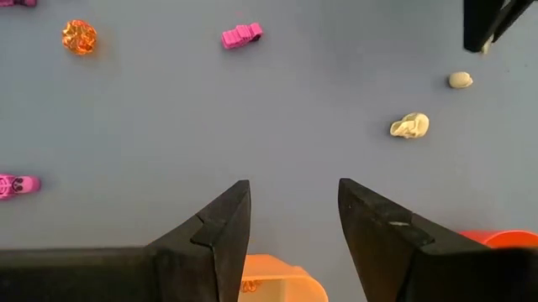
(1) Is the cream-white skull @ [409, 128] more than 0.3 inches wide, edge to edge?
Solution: Yes.
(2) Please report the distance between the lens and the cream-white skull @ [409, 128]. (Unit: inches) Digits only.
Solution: 9
